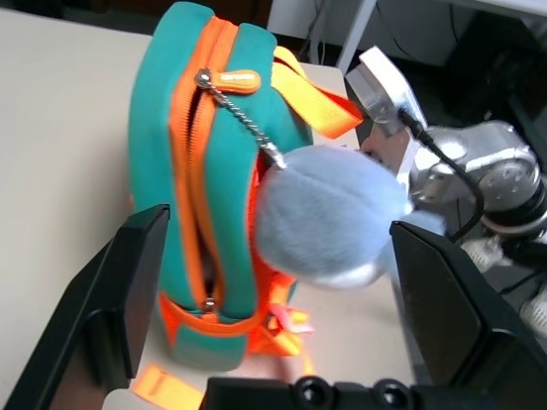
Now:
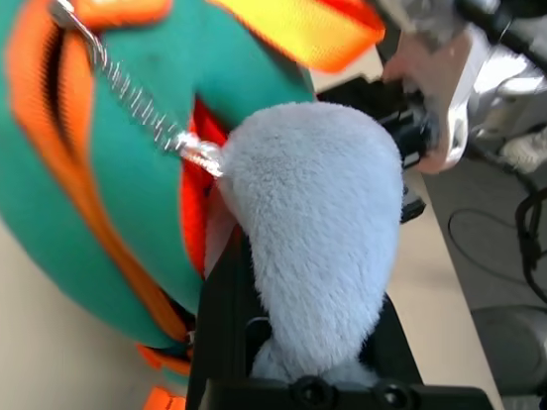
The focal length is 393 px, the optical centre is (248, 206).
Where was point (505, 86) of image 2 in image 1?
[437, 168]
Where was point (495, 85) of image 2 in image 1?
[429, 166]
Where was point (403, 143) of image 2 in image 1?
hidden
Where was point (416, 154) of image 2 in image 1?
hidden
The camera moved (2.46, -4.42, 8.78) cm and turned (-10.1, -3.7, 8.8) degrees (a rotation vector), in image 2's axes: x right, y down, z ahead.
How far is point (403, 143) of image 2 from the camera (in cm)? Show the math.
Match in image 1: hidden, so can't triangulate
Depth by eye ≈ 20.8 cm
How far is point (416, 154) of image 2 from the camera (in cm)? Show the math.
Match in image 1: hidden, so can't triangulate
Depth by eye ≈ 21.5 cm
